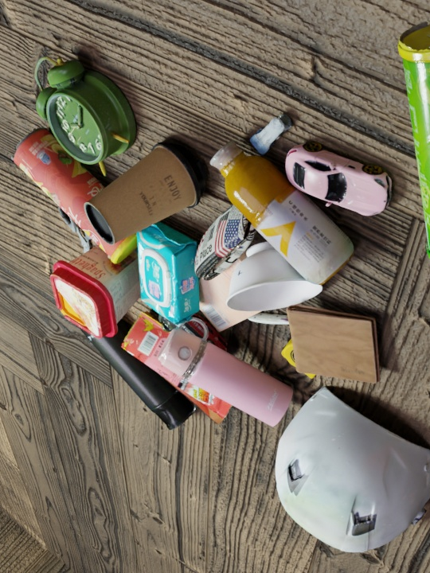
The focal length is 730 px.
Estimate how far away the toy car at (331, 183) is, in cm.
76.9
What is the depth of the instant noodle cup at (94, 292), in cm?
111.7
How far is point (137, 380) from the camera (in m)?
1.252
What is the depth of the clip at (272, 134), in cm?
79.6
